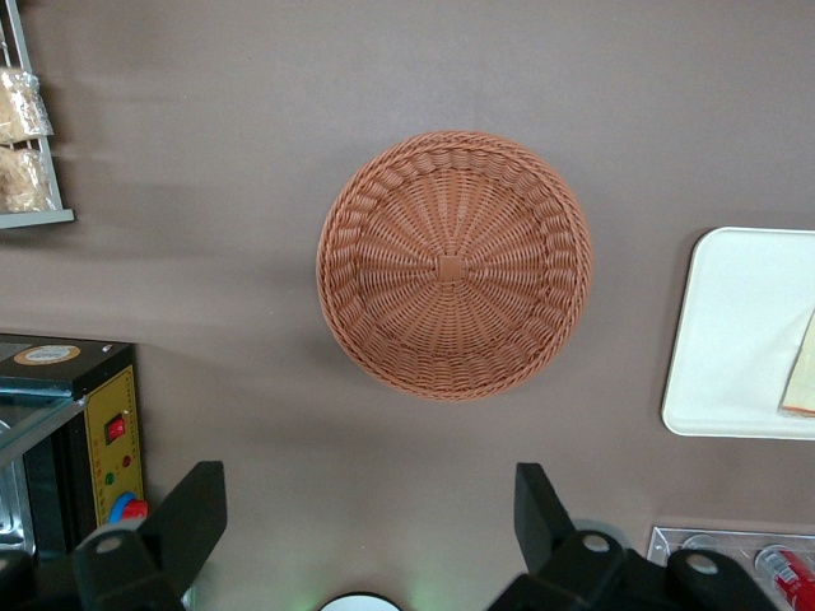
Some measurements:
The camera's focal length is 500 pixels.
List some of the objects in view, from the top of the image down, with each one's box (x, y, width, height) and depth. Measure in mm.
1. round wicker basket: [317, 131, 274, 269], 566 mm
2. clear plastic food package: [0, 146, 55, 67], 509 mm
3. white rectangular tray: [662, 228, 153, 211], 592 mm
4. black and yellow machine: [0, 334, 146, 229], 508 mm

